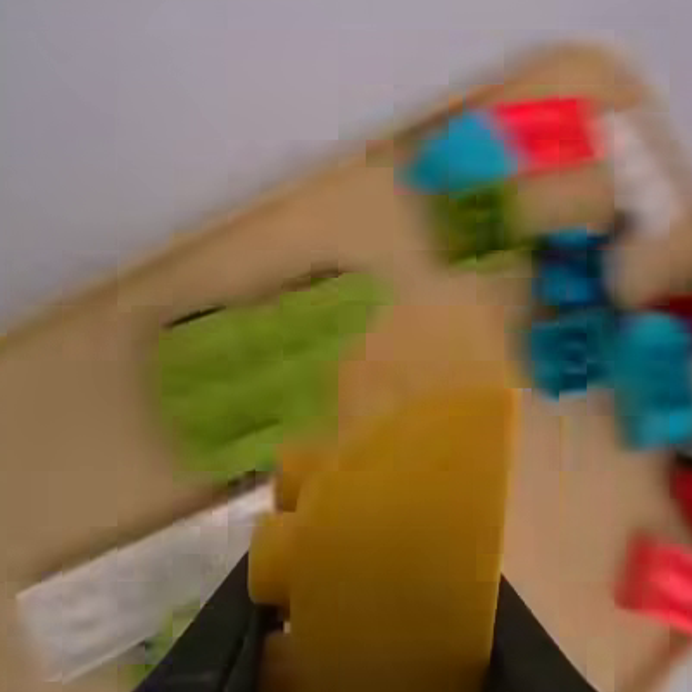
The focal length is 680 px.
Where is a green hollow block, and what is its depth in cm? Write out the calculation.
Position in the image: (240, 377)
Endpoints: (255, 307), (299, 434)
Apparent size = √((299 − 255)² + (434 − 307)²) = 134 px
Physical size ≈ 5.1 cm
Depth = focal length × physical size / apparent size = 680 × 5.1 / 134 = 25.9 cm
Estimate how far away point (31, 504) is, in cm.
24.4
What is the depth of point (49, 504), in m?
0.245
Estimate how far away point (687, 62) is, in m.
0.390
